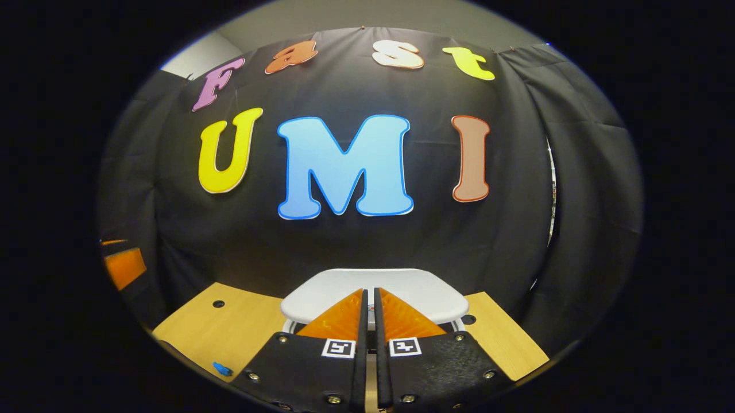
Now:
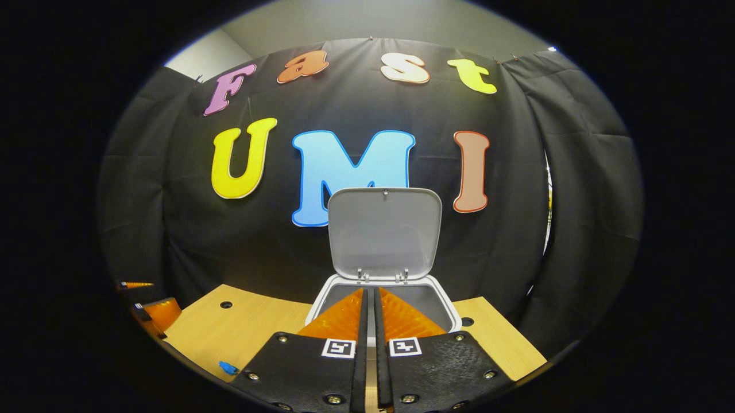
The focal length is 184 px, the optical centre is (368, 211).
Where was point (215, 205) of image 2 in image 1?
[202, 200]
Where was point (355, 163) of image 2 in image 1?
[344, 149]
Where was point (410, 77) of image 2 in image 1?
[403, 63]
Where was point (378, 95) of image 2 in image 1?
[369, 80]
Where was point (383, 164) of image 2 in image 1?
[375, 150]
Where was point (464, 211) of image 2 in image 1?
[464, 201]
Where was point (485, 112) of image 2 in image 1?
[484, 98]
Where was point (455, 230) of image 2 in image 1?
[454, 221]
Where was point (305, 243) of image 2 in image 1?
[294, 237]
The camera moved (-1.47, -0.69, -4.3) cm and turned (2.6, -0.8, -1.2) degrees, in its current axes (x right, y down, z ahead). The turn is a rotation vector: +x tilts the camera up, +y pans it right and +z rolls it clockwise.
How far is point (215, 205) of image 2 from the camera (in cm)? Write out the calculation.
In image 1: (202, 200)
Lens distortion: too large to triangulate
Depth by eye: about 49.4 cm
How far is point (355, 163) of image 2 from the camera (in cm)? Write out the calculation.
In image 1: (344, 149)
Lens distortion: too large to triangulate
Depth by eye: about 49.1 cm
